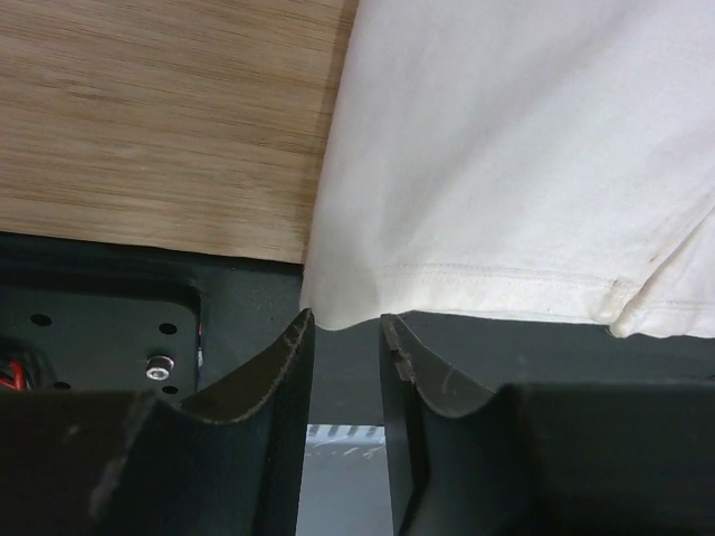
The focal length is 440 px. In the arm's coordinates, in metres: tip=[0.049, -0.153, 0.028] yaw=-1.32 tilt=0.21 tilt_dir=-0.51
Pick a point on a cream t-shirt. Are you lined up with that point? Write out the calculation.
Cream t-shirt: at (503, 168)
Where the gripper would land: (343, 297)
Gap right in the image ≈ 0.051 m
Gap up in the image ≈ 0.046 m
Image right, in the arm's axes = (cos(yaw), sin(yaw)) = (cos(-1.32), sin(-1.32)) = (0.248, -0.969)
Image up, in the arm's axes = (-sin(yaw), cos(yaw)) = (0.969, 0.248)
Move = gap right × image right + gap up × image up = 0.051 × (0.248, -0.969) + 0.046 × (0.969, 0.248) = (0.057, -0.038) m
Target = tip + move = (0.049, -0.153) + (0.057, -0.038) = (0.106, -0.191) m
Length of the move = √(0.057² + (-0.038)²) = 0.069 m
Lined up (within 0.02 m)? 0.069 ≥ 0.02, so no
